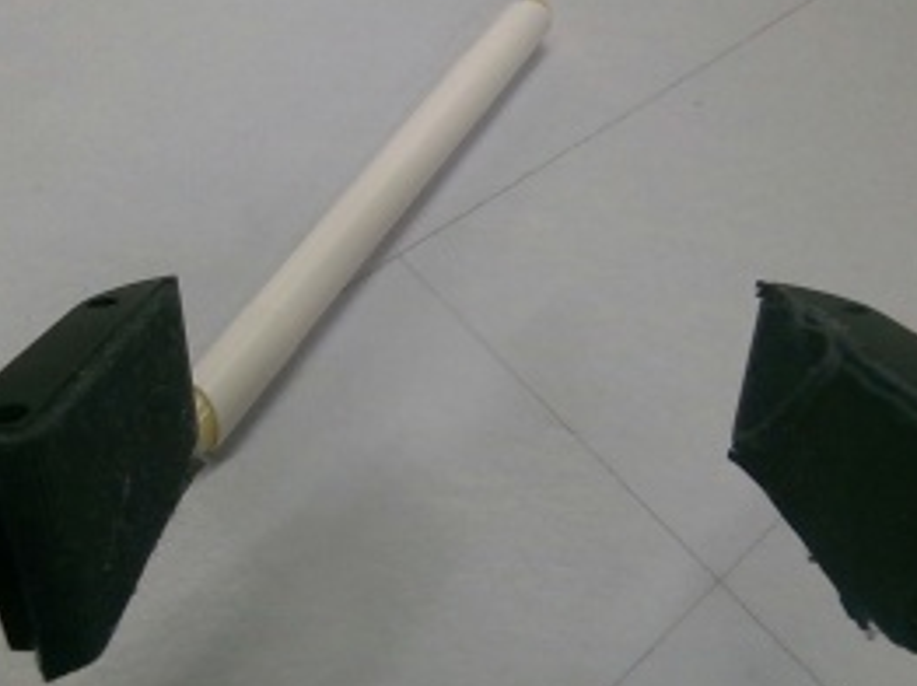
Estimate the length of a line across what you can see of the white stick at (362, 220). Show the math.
Physical size ≈ 1.2 cm
Endpoints: (336, 199), (382, 236)
Size in the image = √((382 - 336)² + (236 - 199)²) = 59 px
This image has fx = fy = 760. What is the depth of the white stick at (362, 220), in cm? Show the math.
Distance = focal length × physical size / size in the image = 760 × 1.2 / 59 = 15.5 cm
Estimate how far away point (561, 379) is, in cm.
15.1
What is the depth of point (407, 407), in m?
0.15
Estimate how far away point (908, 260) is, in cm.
17.0
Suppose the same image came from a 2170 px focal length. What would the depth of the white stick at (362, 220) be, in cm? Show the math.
Distance = focal length × physical size / size in the image = 2170 × 1.2 / 59 = 44.1 cm
